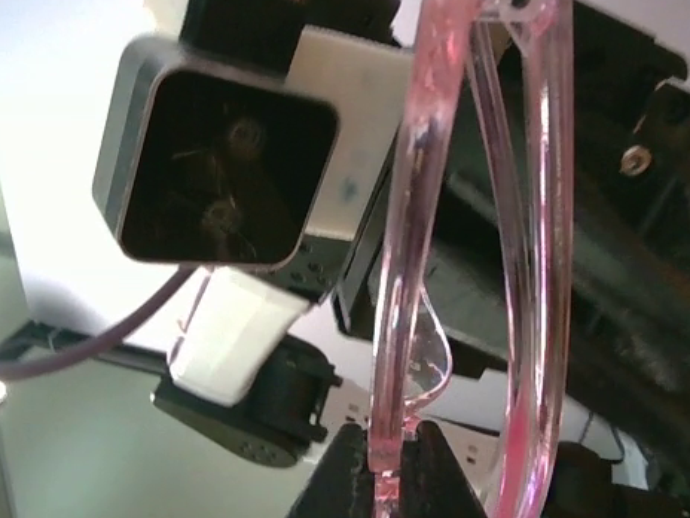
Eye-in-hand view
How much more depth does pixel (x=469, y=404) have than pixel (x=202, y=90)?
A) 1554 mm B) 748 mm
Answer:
B) 748 mm
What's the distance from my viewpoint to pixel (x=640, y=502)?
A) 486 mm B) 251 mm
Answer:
A) 486 mm
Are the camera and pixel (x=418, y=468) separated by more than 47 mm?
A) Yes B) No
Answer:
A) Yes
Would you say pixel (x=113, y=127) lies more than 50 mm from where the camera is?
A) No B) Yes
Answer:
B) Yes
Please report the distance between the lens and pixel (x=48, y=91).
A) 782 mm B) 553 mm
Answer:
A) 782 mm
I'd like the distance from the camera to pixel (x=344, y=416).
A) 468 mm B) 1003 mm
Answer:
A) 468 mm
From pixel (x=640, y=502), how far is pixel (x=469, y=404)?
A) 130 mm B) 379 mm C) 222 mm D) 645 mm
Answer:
B) 379 mm
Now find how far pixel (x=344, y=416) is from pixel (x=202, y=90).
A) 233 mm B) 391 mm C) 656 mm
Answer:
B) 391 mm
